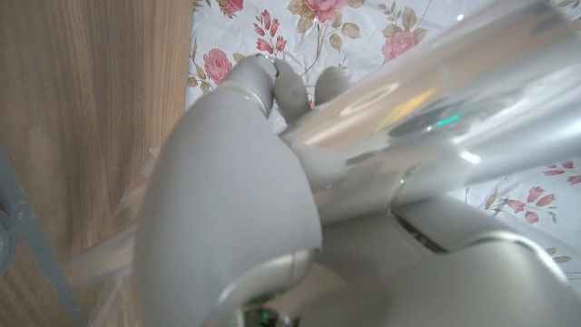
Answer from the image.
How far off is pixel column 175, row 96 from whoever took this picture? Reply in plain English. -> Its depth is about 39.4 cm.
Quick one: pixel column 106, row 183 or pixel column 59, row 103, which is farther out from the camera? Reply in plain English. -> Pixel column 106, row 183 is farther.
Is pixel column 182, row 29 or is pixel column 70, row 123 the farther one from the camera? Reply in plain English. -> The more distant is pixel column 182, row 29.
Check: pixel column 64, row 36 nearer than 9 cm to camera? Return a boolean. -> False
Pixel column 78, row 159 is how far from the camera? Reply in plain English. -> I'd say 27.8 cm.
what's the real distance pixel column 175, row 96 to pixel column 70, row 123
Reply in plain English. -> Estimated: 17.1 cm.
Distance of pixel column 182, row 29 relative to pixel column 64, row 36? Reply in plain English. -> Best guess: 17.0 cm.
